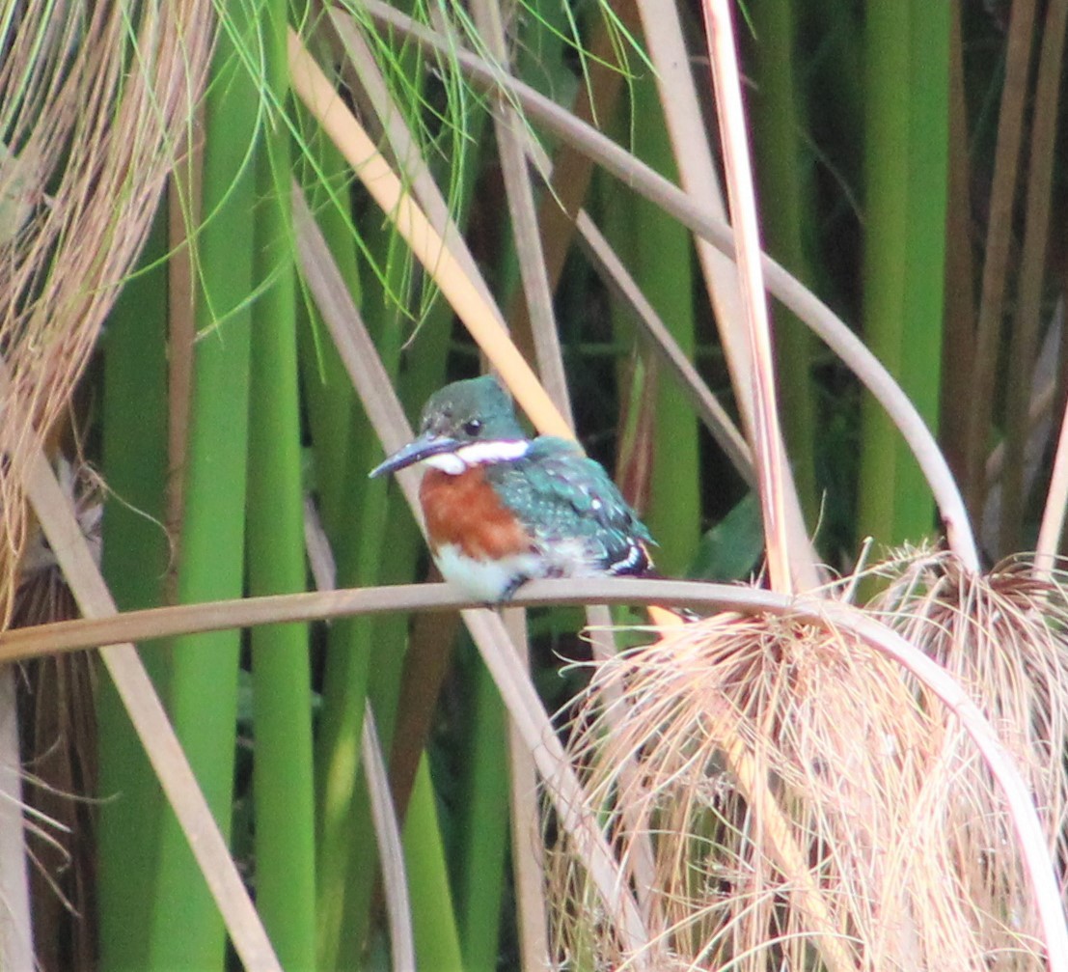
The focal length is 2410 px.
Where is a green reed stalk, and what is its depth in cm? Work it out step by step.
Pixel: (211, 499)
Opposite edges: (189, 962), (241, 13)
Size in pixels = sqrt((241 - 189)^2 + (962 - 13)^2) = 950 px
Physical size ≈ 38.6 cm
Depth = focal length * physical size / size in pixels = 2410 * 38.6 / 950 = 97.9 cm
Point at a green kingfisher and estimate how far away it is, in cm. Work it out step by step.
Pixel: (514, 499)
Opposite edges: (420, 434), (640, 573)
Size in pixels = sqrt((640 - 420)^2 + (573 - 434)^2) = 260 px
Physical size ≈ 12.7 cm
Depth = focal length * physical size / size in pixels = 2410 * 12.7 / 260 = 117.7 cm
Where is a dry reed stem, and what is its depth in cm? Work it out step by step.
Pixel: (421, 236)
Opposite edges: (289, 33), (565, 437)
Size in pixels = sqrt((565 - 289)^2 + (437 - 33)^2) = 489 px
Physical size ≈ 20.6 cm
Depth = focal length * physical size / size in pixels = 2410 * 20.6 / 489 = 101.5 cm
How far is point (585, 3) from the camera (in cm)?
126.6
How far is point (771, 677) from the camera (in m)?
0.920
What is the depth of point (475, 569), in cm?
113.1
